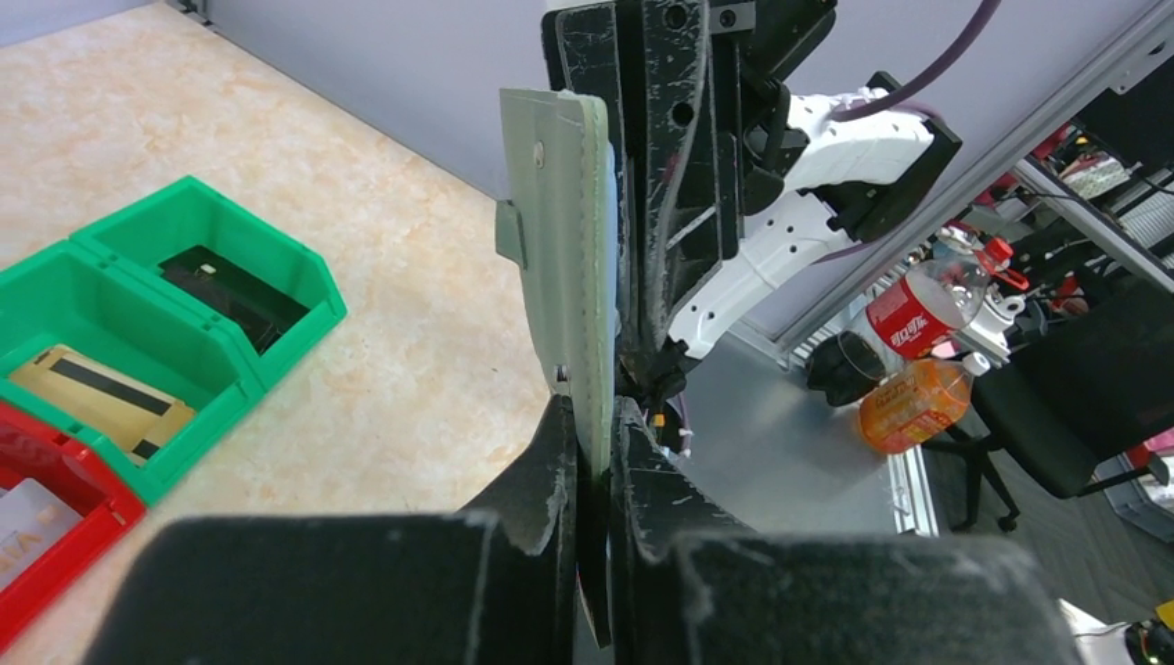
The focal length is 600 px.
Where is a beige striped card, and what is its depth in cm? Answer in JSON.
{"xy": [104, 389], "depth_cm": 46.4}
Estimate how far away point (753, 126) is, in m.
0.339
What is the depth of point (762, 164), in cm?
35.1
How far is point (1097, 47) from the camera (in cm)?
65.1
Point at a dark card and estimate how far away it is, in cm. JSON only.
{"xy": [229, 284], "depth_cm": 56.3}
